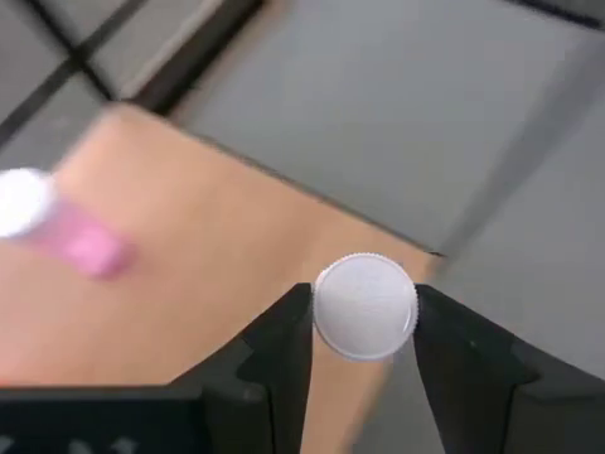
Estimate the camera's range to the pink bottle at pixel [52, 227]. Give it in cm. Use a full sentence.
The distance between the lens and the pink bottle at pixel [52, 227] is 15.2 centimetres.

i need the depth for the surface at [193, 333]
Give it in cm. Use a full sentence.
The surface at [193, 333] lies at roughly 18.8 centimetres from the camera.

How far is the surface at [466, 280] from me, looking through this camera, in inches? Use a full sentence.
From the viewpoint of this photo, the surface at [466, 280] is 9.2 inches away.

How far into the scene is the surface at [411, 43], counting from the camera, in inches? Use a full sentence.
In camera coordinates, the surface at [411, 43] has a depth of 11.9 inches.

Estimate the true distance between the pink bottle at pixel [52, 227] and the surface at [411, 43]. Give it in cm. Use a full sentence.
Taking depth into account, the pink bottle at pixel [52, 227] and the surface at [411, 43] are 26.6 centimetres apart.

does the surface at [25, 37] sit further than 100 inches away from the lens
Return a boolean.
False

